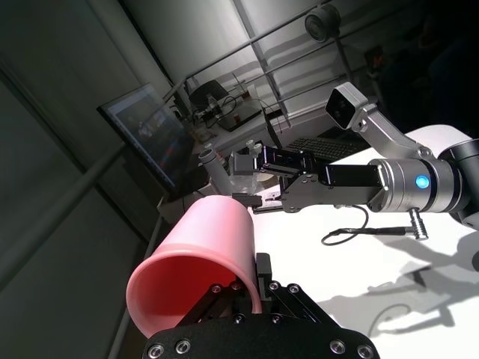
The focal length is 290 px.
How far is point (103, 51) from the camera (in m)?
2.06
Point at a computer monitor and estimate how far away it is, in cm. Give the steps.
Location: (138, 115)
Edges: (122, 95), (185, 168)
Apparent span = √((185 − 122)² + (168 − 95)²) = 96 px
Physical span ≈ 36.3 cm
Distance = focal length × physical span ÷ apparent span = 290 × 36.3 ÷ 96 = 109.7 cm
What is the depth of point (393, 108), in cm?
186.7
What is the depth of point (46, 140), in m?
1.15
